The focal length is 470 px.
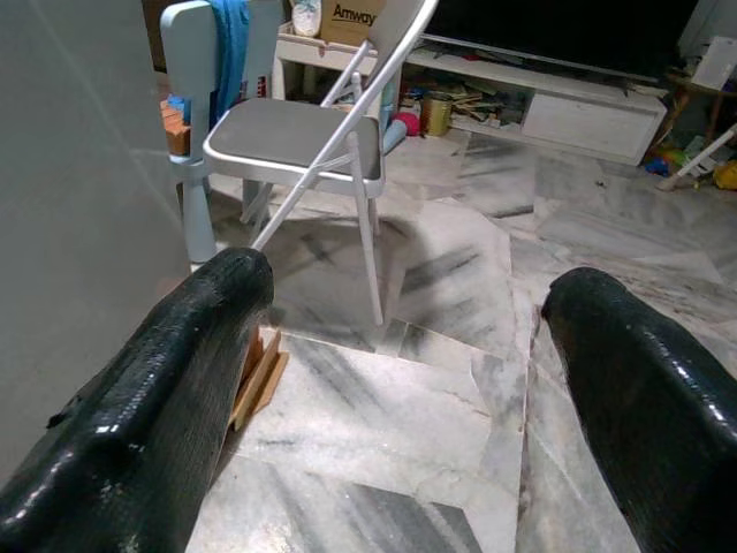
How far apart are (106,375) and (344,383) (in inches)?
40.43

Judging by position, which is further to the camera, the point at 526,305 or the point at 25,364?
the point at 526,305

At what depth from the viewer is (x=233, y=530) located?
80.4 cm

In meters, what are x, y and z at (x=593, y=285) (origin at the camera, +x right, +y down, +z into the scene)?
(0.043, 0.003, 0.089)

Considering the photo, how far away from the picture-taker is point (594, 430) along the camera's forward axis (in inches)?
3.31

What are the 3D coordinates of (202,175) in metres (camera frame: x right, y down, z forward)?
(-0.420, -0.238, 1.185)

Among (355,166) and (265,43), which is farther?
(265,43)

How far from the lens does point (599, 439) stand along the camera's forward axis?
8.3 centimetres

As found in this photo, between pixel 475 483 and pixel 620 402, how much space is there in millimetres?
939

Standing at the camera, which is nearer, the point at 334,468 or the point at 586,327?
the point at 586,327

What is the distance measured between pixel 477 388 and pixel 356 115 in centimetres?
66.3

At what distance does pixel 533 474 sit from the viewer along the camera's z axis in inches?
36.93

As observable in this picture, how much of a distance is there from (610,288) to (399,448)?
3.074 feet

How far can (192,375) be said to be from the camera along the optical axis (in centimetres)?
6.7

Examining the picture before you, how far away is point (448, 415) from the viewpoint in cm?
102.1

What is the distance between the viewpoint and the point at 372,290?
113.7cm

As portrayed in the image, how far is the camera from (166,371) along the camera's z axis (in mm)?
63

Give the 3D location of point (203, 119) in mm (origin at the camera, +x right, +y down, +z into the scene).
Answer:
(-393, -359, 1114)

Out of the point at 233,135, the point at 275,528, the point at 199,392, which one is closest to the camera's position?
the point at 199,392

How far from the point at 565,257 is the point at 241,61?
3.785ft

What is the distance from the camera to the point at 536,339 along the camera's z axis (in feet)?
4.048

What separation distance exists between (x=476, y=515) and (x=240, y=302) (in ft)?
3.044

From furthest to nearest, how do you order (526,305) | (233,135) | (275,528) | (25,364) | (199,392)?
(526,305)
(233,135)
(275,528)
(25,364)
(199,392)
